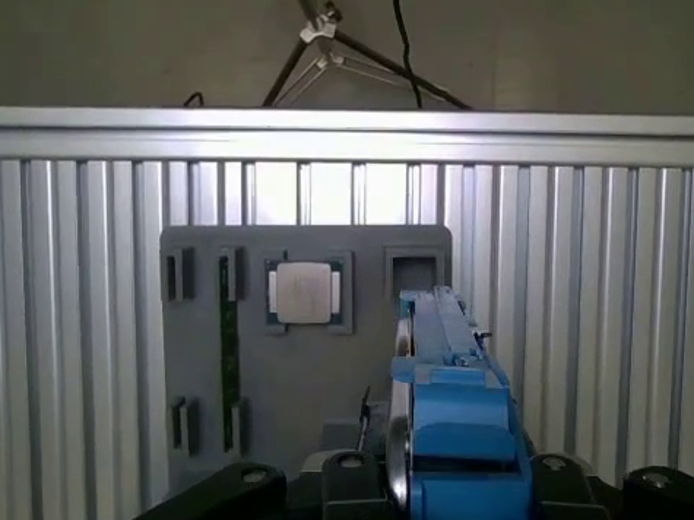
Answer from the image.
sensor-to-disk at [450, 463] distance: 114 millimetres
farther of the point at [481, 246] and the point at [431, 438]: the point at [481, 246]
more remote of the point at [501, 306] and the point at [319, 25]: the point at [319, 25]
